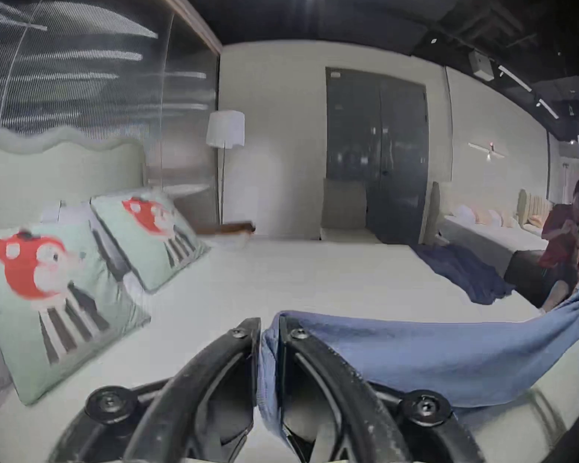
What's the extra depth of the spot at [305, 233] beyond the spot at [181, 173] (centimetres)? Roughly is fine. Spell it out.
One hundred five centimetres
Looking at this photo, what's the depth of the spot at [384, 197] (centimetres)? Roughly is fine. Spell it out.
Two hundred sixty centimetres
Where along the depth axis is the spot at [297, 127], counting from the camera (centimetres)? Roughly is fine. Spell it out.
Two hundred thirty-eight centimetres
Tell me which of the spot at [223, 282] and the spot at [369, 256] sits nearer to the lens.
The spot at [223, 282]
